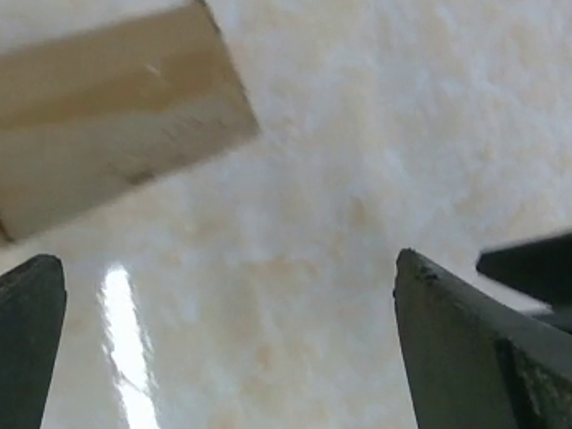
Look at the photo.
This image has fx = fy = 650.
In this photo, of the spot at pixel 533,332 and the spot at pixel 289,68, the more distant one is the spot at pixel 289,68.
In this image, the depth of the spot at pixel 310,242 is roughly 39.8 cm.
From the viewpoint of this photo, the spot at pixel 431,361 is 12.4 cm away.
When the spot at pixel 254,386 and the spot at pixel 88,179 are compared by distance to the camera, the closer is the spot at pixel 88,179.
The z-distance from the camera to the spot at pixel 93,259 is 31.7 cm.
